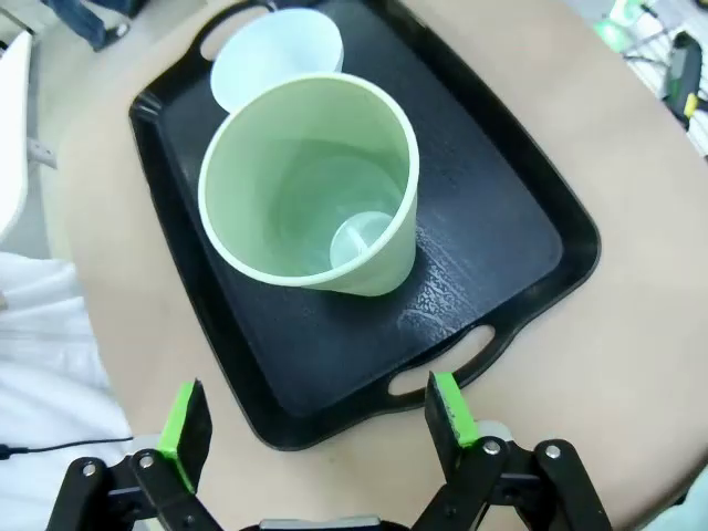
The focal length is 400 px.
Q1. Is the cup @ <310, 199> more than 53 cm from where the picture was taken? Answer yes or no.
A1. no

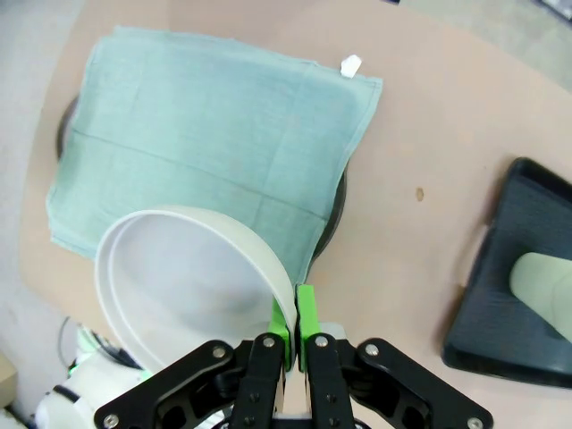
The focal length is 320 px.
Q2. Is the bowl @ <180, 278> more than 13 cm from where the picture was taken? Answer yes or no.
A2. yes

